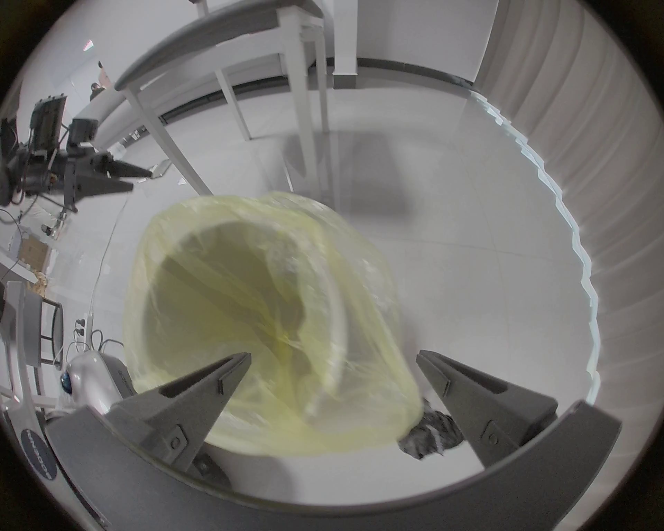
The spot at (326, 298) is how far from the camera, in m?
Approximately 0.143 meters
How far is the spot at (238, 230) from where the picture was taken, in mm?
Approximately 173 millimeters
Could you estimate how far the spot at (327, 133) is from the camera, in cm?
Approximately 59.6 centimeters
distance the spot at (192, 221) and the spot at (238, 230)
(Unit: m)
Approximately 0.061 meters
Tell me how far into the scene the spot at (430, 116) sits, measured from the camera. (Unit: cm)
Approximately 66.2 centimeters
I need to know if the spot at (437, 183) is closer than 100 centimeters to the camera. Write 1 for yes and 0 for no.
1
